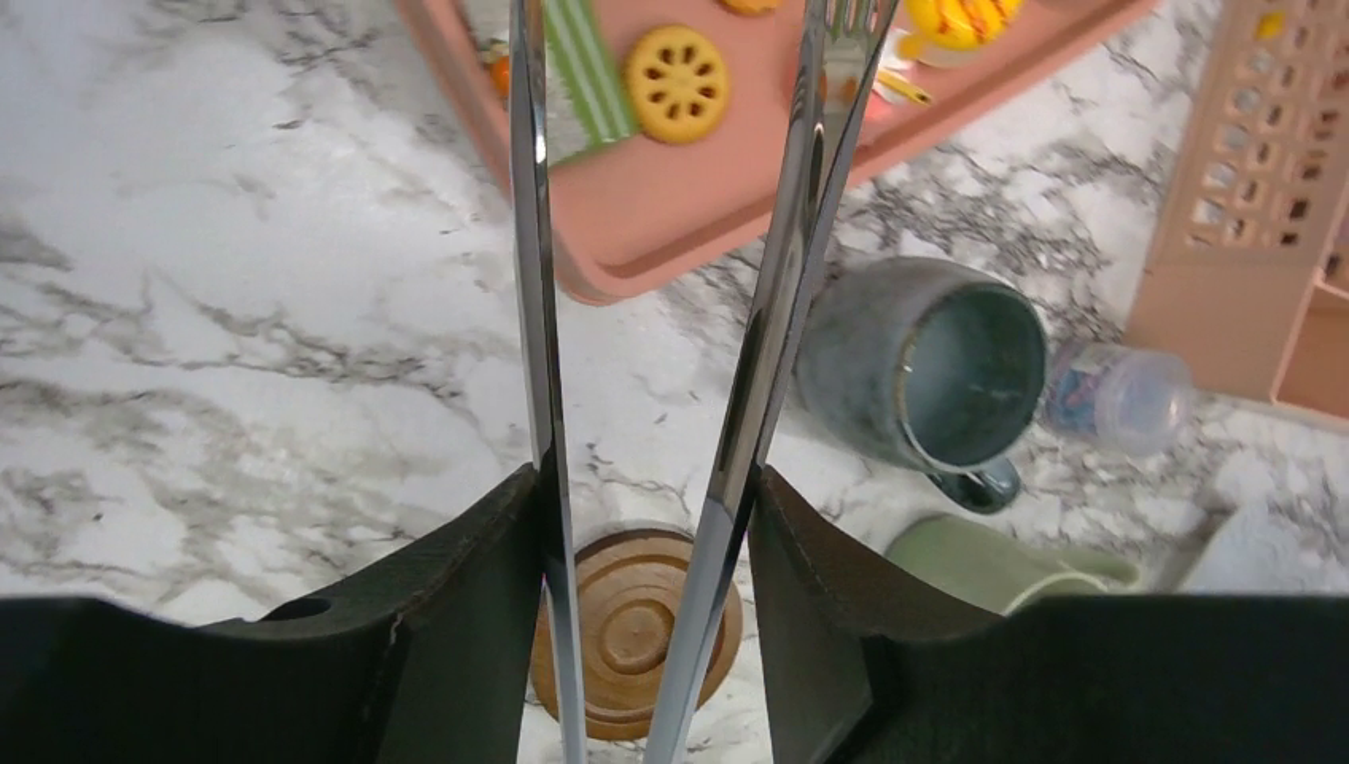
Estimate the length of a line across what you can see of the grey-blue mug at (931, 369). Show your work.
Actual size ~ 8.5 cm
Edges: (884, 459), (982, 273)
Size in the image = sqrt((982 - 884)**2 + (459 - 273)**2) = 210 px
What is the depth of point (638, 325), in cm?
31.8
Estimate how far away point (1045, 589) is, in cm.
32.4
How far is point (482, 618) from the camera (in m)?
0.094
